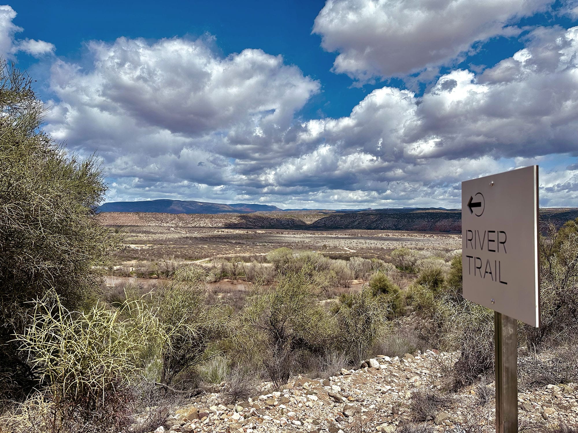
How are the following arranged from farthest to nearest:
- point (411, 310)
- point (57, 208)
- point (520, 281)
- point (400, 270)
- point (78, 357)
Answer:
point (400, 270)
point (411, 310)
point (57, 208)
point (78, 357)
point (520, 281)

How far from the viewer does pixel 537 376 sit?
521 cm

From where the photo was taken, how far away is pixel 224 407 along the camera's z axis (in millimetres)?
5387

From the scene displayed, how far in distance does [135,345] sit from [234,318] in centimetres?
415

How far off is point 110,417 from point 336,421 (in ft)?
10.4

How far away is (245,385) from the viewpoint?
21.4ft

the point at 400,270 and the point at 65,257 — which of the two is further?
the point at 400,270

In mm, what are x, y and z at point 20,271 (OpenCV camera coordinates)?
(-4196, 855, 5078)

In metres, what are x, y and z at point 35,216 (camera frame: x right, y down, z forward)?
(-3.76, 0.01, 4.82)

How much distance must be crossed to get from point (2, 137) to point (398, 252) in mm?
33987

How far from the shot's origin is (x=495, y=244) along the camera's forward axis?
101 inches

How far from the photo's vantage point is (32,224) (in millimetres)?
4973

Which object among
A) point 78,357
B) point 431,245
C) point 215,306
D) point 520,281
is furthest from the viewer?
point 431,245

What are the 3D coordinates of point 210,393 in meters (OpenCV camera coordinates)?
(-1.59, 3.62, 6.63)

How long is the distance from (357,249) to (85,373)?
48.5 m

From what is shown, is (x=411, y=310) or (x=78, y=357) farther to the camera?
(x=411, y=310)

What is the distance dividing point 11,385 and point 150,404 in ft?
7.24

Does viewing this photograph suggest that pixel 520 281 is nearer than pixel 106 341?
Yes

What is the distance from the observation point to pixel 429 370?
7148 millimetres

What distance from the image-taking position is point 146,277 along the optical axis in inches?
1005

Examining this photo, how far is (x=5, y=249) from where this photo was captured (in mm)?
4824

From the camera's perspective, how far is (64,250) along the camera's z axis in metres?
5.71

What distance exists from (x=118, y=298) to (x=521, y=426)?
14.5 metres
